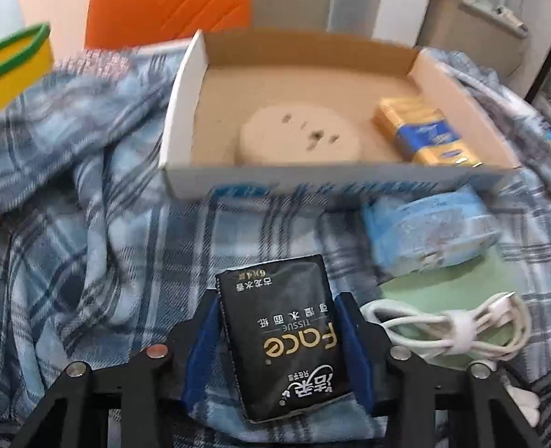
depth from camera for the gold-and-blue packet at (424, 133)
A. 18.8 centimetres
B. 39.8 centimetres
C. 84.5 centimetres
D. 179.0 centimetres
A

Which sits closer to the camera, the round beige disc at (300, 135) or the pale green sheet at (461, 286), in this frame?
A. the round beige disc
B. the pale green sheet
B

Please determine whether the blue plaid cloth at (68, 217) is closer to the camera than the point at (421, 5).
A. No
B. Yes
B

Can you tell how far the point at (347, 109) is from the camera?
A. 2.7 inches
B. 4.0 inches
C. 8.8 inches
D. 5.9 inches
C

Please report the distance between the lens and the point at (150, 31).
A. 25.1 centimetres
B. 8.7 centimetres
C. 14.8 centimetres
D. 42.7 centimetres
D

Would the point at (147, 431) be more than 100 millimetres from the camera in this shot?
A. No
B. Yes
A

